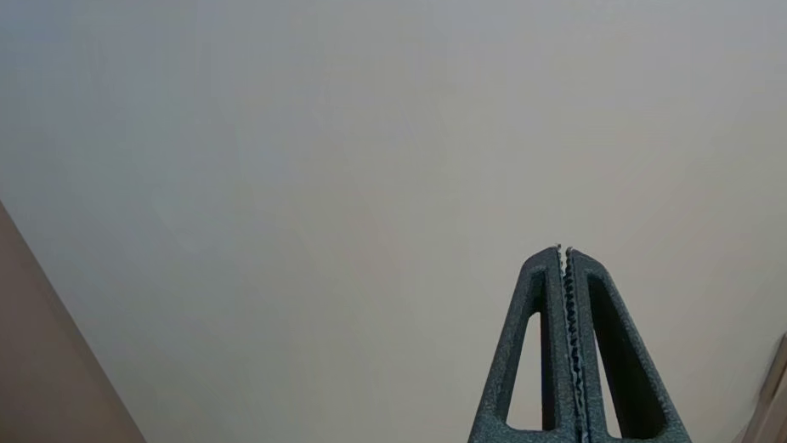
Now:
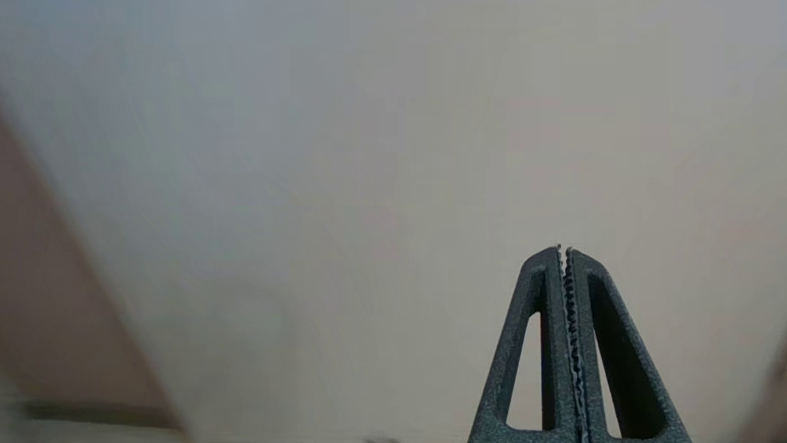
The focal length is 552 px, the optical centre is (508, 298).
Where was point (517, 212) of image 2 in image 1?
[498, 240]
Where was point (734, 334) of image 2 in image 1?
[723, 353]
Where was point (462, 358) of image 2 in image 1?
[450, 390]
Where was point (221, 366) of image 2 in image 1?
[201, 410]
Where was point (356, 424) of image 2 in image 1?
out of view
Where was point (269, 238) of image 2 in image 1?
[248, 277]
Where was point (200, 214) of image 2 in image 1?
[176, 255]
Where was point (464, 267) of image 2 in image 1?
[447, 298]
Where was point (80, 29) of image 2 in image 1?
[48, 73]
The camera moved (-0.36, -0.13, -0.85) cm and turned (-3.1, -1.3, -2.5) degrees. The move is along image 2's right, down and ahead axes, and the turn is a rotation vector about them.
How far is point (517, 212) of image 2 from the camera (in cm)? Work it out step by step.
Same point in image 1: (498, 240)
Lens distortion: small
With the camera's turn undone = (498, 240) rotated by (3.1, 1.3, 2.5) degrees = (514, 210)
Disparity in x = 514 − 517 = -3 px, too small to triangulate
Estimated depth ≈ 62.5 cm
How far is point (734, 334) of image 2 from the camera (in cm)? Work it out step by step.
Same point in image 1: (723, 353)
Lens distortion: small
With the camera's turn undone = (723, 353) rotated by (3.1, 1.3, 2.5) degrees = (735, 333)
Disparity in x = 735 − 734 = 1 px, too small to triangulate
Estimated depth ≈ 73.5 cm
